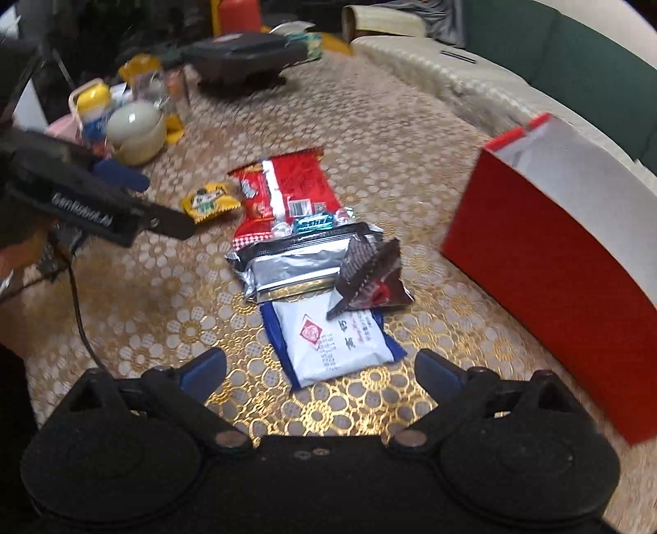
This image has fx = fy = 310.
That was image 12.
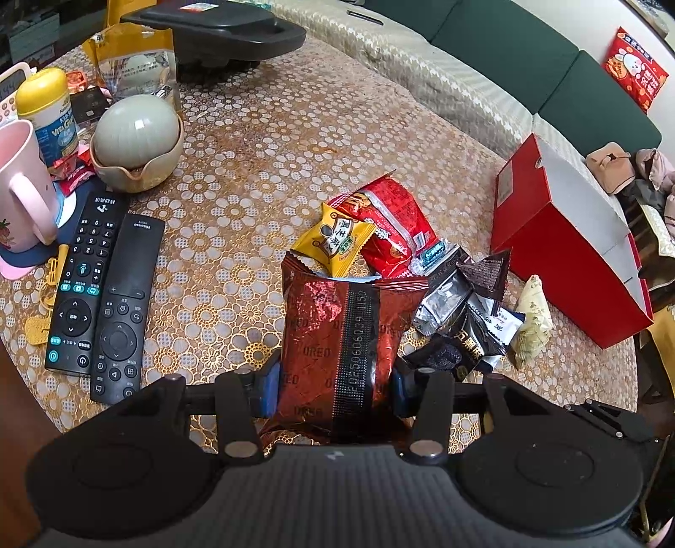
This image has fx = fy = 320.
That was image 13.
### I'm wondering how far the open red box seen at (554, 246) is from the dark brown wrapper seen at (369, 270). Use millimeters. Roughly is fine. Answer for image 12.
120

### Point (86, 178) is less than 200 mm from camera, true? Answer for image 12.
yes

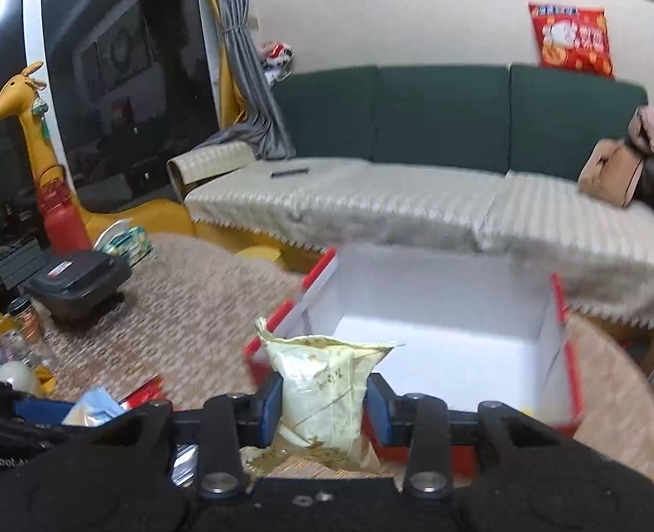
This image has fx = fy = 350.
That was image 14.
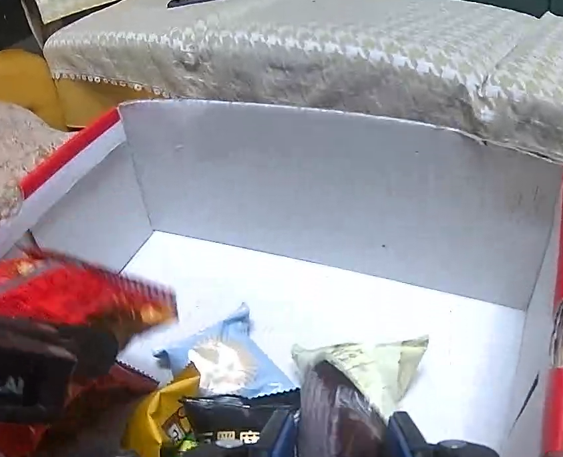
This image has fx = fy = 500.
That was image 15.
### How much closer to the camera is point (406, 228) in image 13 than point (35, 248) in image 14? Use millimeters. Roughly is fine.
1671

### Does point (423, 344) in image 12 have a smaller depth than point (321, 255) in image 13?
yes

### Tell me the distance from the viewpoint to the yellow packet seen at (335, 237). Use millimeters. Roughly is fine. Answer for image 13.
254

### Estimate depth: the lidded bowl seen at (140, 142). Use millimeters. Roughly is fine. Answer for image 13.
200

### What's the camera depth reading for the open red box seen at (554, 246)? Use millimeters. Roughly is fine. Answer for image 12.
149

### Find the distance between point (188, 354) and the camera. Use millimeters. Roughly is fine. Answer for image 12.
196

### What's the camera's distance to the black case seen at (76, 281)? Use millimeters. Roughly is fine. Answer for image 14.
502

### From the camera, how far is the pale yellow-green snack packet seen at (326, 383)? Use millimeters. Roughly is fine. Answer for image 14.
132

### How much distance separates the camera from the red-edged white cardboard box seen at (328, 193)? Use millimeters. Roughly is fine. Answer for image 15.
285

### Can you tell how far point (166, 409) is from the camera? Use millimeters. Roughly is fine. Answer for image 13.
72

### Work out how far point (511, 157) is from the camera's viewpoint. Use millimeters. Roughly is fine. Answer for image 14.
1252

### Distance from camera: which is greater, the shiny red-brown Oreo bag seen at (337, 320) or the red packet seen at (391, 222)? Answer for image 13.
red packet

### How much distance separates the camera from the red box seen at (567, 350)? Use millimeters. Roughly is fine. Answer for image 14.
243

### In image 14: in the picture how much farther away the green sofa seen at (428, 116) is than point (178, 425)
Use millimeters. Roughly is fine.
1312

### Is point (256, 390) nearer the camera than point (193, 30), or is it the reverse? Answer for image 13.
point (256, 390)

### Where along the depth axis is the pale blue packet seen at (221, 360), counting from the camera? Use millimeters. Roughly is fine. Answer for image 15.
248

